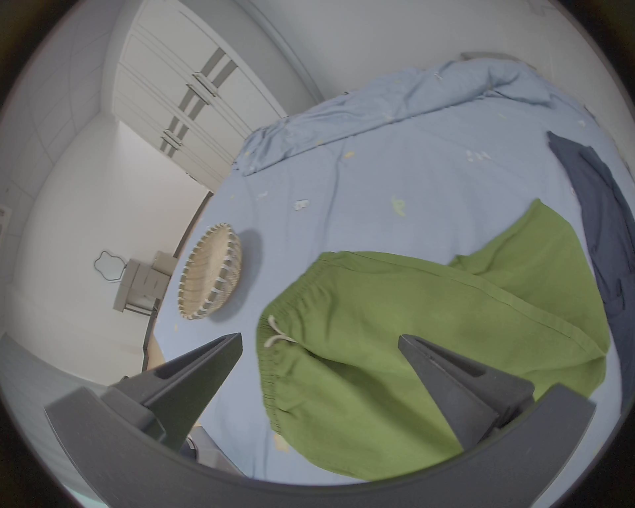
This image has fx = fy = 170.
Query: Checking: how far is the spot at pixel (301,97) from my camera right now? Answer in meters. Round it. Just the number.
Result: 1.02
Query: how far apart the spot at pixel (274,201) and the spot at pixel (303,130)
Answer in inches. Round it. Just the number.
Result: 13
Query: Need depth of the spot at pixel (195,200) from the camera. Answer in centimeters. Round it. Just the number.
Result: 284
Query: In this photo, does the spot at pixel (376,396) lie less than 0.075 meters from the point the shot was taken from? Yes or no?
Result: no
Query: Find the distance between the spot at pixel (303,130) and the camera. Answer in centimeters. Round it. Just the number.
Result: 57
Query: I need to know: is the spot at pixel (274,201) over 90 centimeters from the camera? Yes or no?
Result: no
